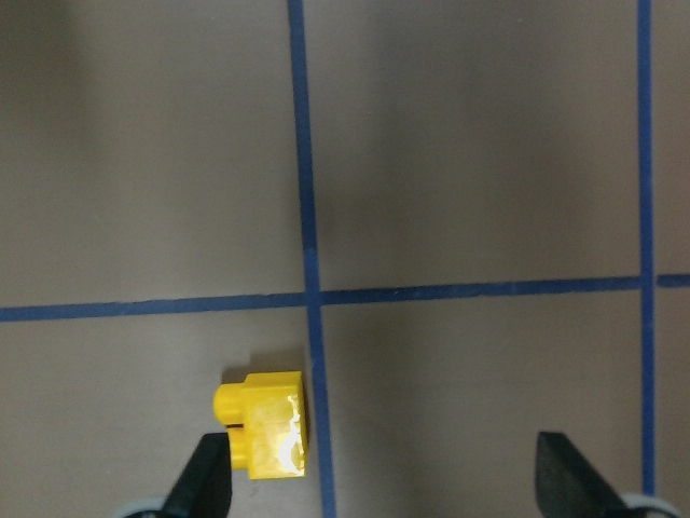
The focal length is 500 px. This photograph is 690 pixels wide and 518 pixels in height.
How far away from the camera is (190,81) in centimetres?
33.4

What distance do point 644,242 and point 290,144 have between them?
0.261m

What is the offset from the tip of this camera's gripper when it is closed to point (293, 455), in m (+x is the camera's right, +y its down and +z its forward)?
(-0.048, 0.070, 0.167)

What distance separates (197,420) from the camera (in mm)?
354

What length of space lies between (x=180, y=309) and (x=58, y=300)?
0.082 metres

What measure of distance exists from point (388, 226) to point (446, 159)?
0.061 meters

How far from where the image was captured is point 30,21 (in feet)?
1.066

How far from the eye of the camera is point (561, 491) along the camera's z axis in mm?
127

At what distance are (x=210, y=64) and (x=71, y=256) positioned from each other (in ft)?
0.526

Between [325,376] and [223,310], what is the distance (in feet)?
0.279

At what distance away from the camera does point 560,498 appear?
128 millimetres

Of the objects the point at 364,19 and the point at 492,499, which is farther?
the point at 492,499

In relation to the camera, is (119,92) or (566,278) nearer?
(119,92)

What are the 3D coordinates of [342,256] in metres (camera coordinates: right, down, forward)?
(-0.004, -0.003, 0.348)

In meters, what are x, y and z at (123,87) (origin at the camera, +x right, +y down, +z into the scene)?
(-0.149, -0.115, 0.332)

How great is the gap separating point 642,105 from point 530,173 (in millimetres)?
92

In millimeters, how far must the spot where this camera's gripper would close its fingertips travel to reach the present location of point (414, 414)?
211

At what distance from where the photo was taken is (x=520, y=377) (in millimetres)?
362

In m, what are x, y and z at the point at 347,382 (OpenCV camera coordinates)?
(0.000, 0.087, 0.357)

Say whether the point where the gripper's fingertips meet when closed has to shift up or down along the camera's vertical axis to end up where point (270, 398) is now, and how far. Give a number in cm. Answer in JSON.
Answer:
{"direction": "down", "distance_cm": 3.2}

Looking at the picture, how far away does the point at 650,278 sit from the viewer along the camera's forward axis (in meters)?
0.360

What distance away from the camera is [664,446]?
37.2 centimetres

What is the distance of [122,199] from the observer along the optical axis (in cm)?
33.8

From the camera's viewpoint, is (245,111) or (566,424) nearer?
(245,111)

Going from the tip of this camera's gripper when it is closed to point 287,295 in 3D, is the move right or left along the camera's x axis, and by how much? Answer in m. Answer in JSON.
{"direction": "left", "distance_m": 0.055}
